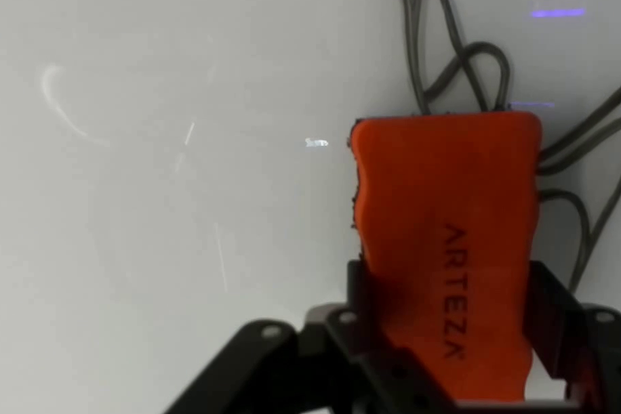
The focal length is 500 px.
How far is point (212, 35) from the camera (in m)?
0.159
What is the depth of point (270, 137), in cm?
16.9
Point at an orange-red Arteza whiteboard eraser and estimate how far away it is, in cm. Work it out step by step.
Position in the image: (430, 241)
Edges: (364, 256), (529, 256)
Size in the image = 529 − 364 = 165 px
True size ≈ 4.9 cm
Distance from the camera = focal length × true size ÷ size in the image = 500 × 4.9 ÷ 165 = 14.8 cm
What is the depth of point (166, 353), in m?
0.198
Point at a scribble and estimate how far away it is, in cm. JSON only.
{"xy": [586, 243], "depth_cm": 17.8}
